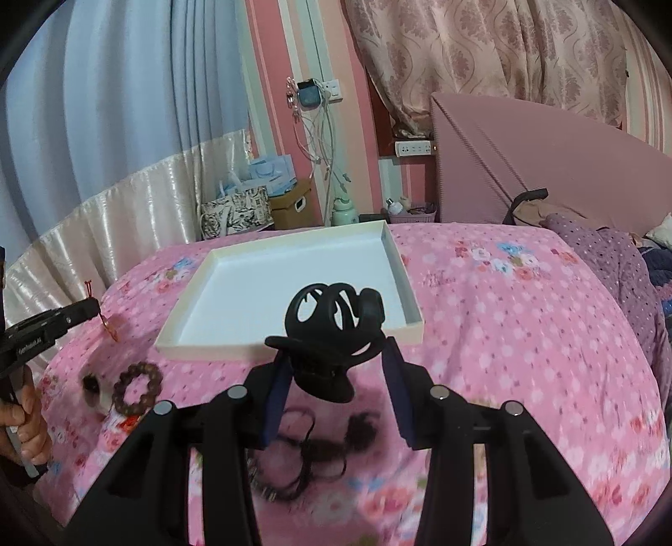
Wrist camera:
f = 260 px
Prompt: What depth would a depth sensor at the camera report for the point at x=216, y=192? No need to be exact. Spell it out.
Response: thirty-five inches

Prompt: How distant is the point at x=158, y=248 from the point at x=520, y=397? No need to be exact. Spell it out.
Response: thirty-five inches

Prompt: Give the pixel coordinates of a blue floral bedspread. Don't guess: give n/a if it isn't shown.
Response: n/a

Prompt: Is there a pink floral bedspread in view?
Response: yep

